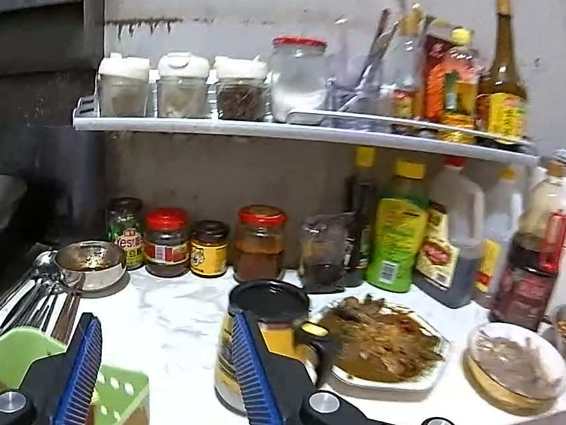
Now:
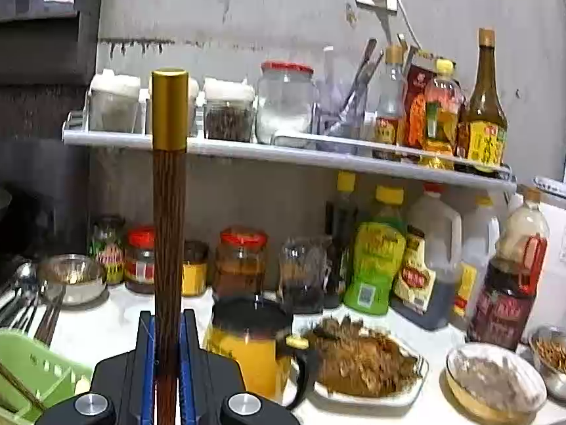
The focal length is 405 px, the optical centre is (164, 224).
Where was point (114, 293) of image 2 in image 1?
[135, 276]
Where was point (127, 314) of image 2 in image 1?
[149, 298]
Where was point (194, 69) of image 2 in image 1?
[204, 47]
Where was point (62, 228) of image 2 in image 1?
[82, 214]
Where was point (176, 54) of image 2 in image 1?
[186, 32]
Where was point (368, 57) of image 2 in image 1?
[382, 28]
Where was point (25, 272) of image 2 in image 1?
[45, 260]
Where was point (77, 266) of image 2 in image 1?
[96, 251]
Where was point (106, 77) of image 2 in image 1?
[114, 61]
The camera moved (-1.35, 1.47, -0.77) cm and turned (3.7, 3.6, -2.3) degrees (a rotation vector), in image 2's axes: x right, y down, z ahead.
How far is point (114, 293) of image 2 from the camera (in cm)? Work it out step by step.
Same point in image 1: (135, 276)
Lens distortion: small
Without the rotation = (135, 276) rotated by (-3.7, -3.6, 2.3) degrees = (106, 302)
Disparity in y = 302 - 293 = 9 px, too small to triangulate
Depth by eye: about 72.8 cm
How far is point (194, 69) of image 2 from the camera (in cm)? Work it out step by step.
Same point in image 1: (204, 47)
Lens distortion: too large to triangulate
Depth by eye: about 68.4 cm
